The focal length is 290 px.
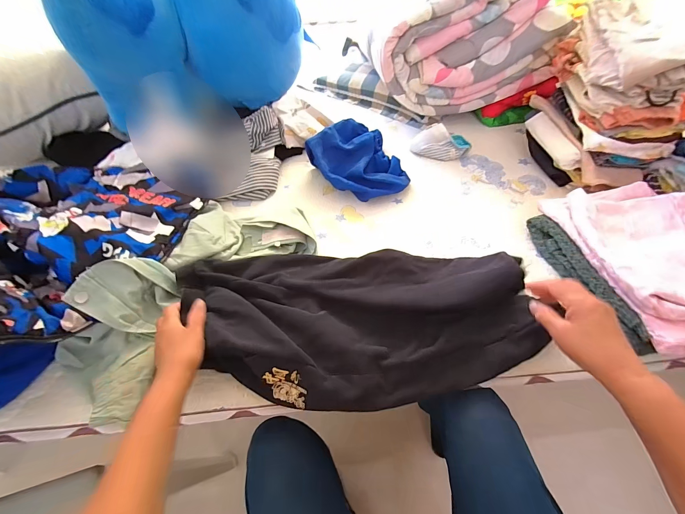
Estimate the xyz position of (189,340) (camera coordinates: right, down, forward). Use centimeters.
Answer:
(-21.6, 11.8, 41.1)

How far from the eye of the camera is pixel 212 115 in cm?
81.3

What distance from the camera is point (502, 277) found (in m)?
0.499

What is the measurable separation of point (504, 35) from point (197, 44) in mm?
811

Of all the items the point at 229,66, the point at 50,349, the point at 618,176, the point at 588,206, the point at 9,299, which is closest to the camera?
the point at 9,299

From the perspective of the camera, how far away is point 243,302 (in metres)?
0.486

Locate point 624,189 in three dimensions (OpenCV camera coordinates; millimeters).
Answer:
(576, -138, 594)

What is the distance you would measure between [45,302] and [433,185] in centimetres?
79.3

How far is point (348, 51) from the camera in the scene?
1.162 meters

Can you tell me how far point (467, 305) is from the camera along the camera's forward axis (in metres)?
0.482

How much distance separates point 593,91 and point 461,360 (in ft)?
2.130

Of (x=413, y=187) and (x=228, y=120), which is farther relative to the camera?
(x=228, y=120)

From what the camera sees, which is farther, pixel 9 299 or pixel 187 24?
pixel 187 24

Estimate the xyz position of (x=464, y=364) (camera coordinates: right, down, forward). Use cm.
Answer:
(19.0, 16.7, 45.2)

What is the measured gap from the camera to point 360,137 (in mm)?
713

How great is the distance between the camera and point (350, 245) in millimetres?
637

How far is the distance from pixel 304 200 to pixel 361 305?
1.054 ft

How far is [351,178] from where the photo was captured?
0.693 metres

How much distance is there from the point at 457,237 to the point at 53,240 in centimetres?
73.7

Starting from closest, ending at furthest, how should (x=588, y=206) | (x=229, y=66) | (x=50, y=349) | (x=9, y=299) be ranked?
(x=9, y=299) → (x=50, y=349) → (x=588, y=206) → (x=229, y=66)

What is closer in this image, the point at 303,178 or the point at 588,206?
the point at 588,206

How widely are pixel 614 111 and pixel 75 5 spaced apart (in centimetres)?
109.5

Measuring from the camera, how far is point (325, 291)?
51.9 cm
